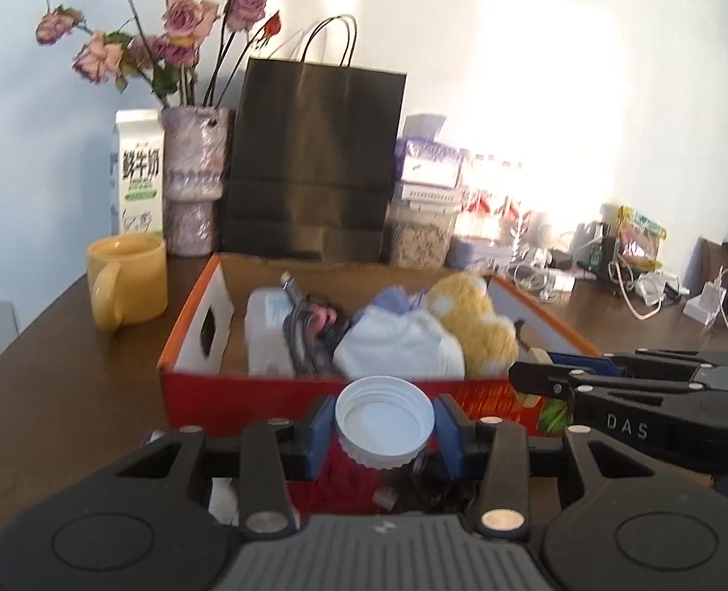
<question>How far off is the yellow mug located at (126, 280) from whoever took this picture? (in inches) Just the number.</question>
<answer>14.4</answer>
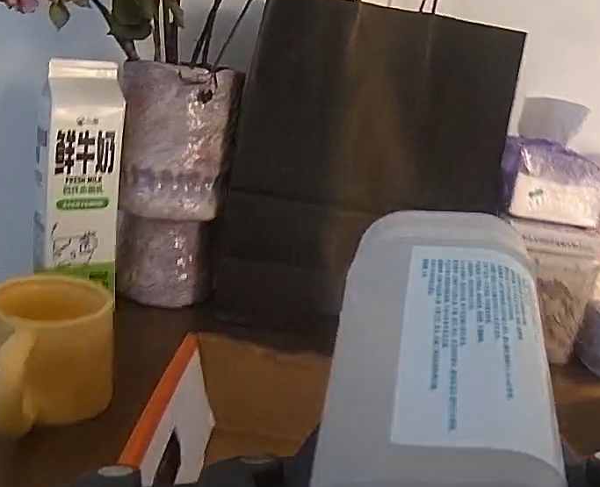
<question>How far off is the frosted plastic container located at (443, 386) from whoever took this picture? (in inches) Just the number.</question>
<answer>3.6</answer>
